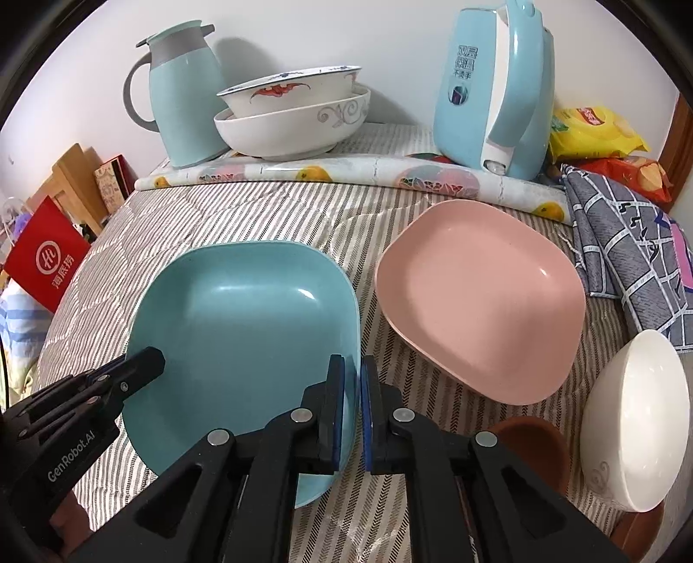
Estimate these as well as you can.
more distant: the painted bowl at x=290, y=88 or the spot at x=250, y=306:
The painted bowl at x=290, y=88.
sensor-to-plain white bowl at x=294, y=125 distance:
8.5 in.
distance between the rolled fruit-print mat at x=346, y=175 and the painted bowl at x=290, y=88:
4.3 in.
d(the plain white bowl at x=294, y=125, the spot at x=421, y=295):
7.7 in.
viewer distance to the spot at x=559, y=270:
6.3 in.
